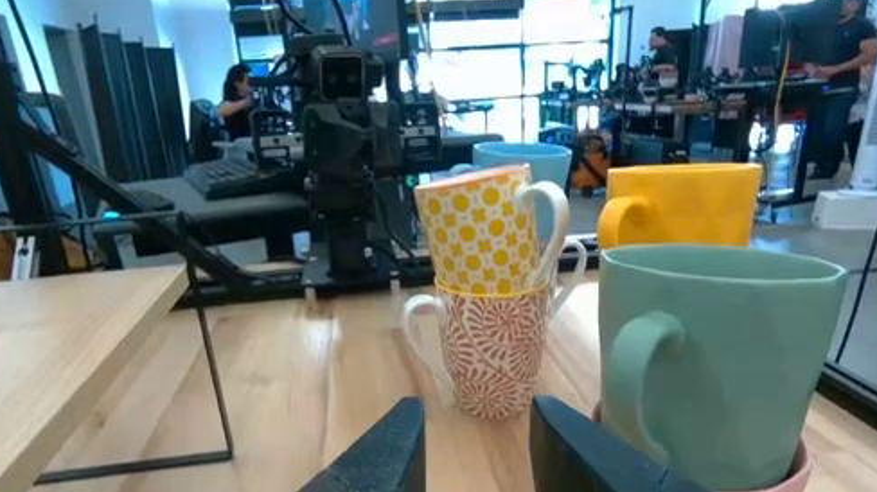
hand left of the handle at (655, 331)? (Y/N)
Y
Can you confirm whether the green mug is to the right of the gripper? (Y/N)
Y
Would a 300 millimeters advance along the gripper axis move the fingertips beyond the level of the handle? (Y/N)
Y
